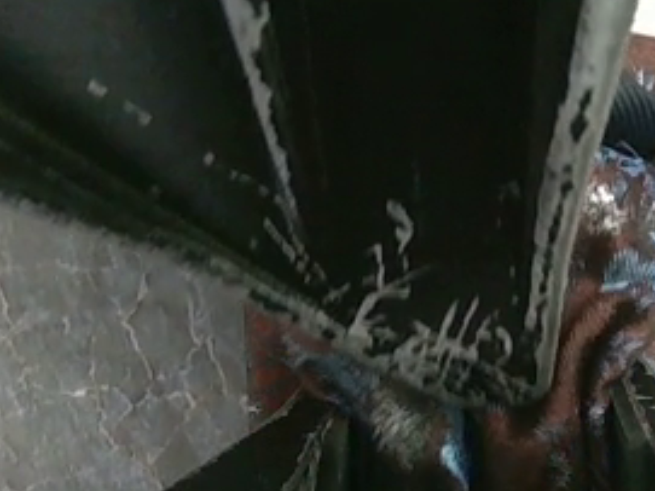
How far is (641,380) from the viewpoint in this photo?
4.52 inches

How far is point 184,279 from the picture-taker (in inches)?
6.67

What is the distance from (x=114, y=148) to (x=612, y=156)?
6.6 cm

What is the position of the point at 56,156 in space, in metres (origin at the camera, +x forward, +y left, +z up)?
(0.082, 0.021, 0.007)

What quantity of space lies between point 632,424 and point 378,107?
0.162ft

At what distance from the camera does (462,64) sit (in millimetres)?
72

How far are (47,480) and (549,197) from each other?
0.126 meters

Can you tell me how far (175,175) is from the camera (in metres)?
0.084

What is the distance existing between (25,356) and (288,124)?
111 millimetres

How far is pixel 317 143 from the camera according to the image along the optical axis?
0.263ft

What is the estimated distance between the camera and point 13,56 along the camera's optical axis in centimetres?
7.6

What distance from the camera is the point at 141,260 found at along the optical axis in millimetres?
170

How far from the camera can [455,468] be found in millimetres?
118

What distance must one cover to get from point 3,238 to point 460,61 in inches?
4.71

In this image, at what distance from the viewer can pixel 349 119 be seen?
7.8cm

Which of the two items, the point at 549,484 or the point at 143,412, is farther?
the point at 143,412

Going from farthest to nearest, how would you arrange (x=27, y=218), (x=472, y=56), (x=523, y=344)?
(x=27, y=218) > (x=523, y=344) > (x=472, y=56)

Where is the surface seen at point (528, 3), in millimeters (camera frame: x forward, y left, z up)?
(66, -14, 17)

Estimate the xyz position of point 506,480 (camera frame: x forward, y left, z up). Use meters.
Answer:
(0.118, -0.023, -0.030)

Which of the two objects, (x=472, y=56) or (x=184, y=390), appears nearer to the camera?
(x=472, y=56)

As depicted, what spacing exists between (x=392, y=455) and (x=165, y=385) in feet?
0.208

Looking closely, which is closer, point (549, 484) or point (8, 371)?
point (549, 484)

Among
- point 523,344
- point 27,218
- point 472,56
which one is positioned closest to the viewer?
point 472,56
